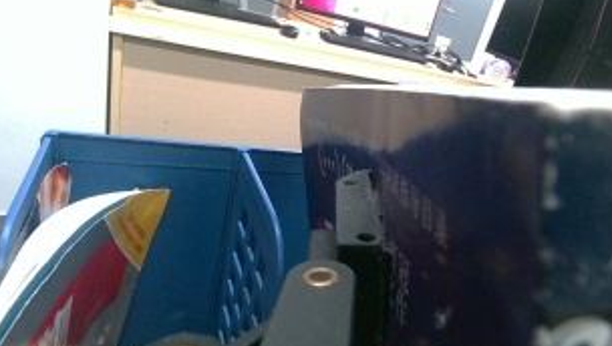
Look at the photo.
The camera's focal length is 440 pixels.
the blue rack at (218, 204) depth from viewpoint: 23.4 centimetres
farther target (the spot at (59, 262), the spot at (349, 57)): the spot at (349, 57)
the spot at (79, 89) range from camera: 129.3 centimetres
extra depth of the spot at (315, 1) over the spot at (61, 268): 159.8 centimetres
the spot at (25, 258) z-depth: 14.0 centimetres
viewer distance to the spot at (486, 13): 448.5 centimetres
